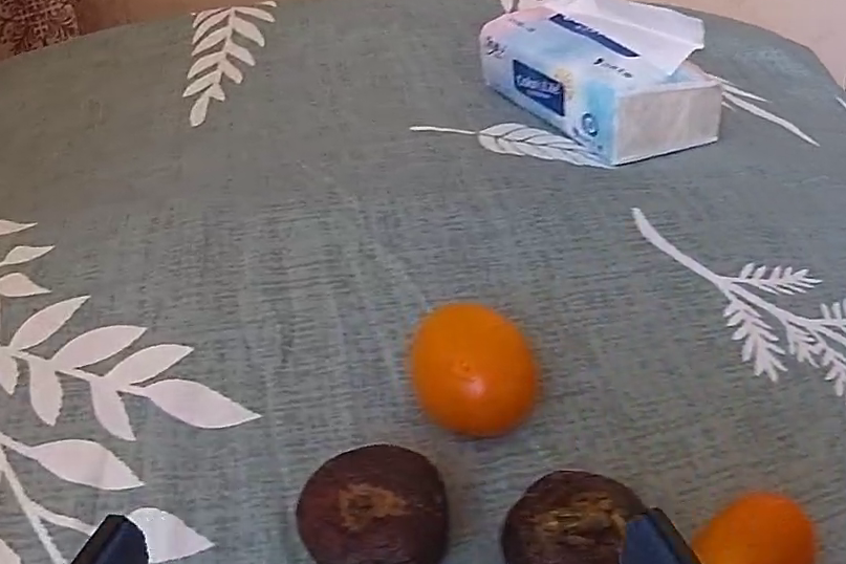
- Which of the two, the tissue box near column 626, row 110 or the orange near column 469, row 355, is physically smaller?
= orange
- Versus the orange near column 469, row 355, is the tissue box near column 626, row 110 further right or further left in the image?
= right
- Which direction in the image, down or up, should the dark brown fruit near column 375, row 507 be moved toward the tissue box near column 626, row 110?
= up
